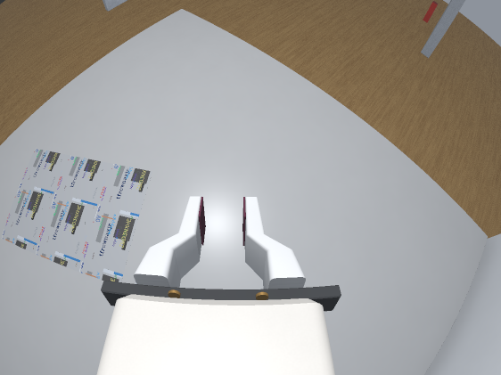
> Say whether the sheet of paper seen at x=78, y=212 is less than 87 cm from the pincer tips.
Yes.
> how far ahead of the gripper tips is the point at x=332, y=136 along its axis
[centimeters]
36.5 cm from the fingertips.
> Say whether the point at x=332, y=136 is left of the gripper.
No.
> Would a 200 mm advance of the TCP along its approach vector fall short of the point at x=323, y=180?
Yes.
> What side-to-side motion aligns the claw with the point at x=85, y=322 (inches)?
I'd say 9.6 in left.
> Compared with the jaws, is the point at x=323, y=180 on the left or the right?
That's right.
